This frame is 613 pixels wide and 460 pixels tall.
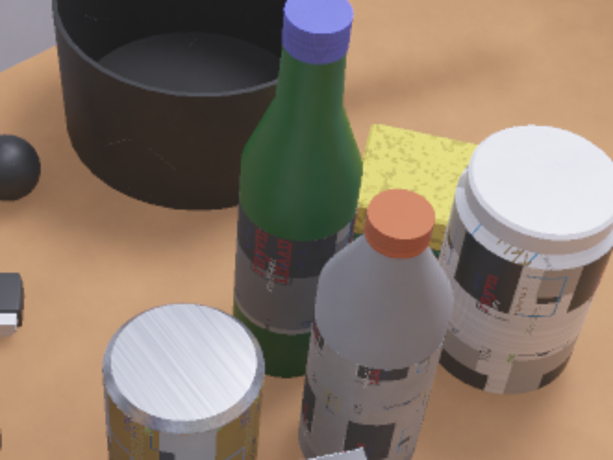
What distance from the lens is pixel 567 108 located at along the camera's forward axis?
0.903 meters

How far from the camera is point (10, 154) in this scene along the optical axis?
30.65 inches

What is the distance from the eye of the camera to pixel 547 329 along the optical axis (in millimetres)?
689

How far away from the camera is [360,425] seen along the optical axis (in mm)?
647

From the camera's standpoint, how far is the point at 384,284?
58.8cm

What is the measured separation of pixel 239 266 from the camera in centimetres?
69.1
